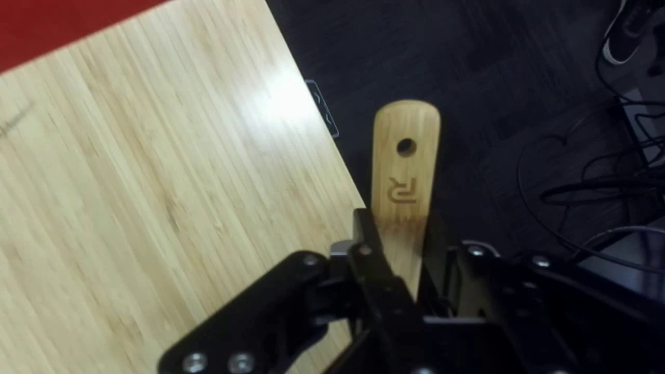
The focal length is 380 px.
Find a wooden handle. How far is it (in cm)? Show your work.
Position in the image: (407, 121)
Opposite edges: (372, 194), (430, 200)
Apparent size = sqrt((430 - 372)^2 + (200 - 194)^2) = 58 px
True size: about 2.4 cm
Distance from the camera = focal length * true size / apparent size = 380 * 2.4 / 58 = 15.7 cm
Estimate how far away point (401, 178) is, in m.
0.158
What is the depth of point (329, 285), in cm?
11.8
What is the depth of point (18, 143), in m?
0.270
